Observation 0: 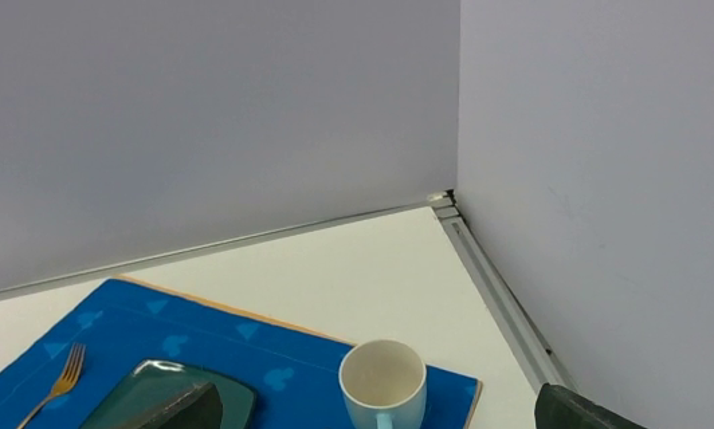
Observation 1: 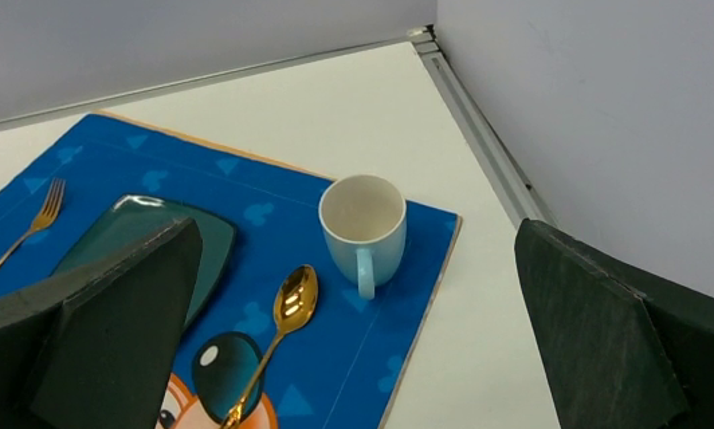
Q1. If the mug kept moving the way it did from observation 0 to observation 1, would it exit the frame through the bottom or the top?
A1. The top

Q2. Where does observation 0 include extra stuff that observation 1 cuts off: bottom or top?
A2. Top

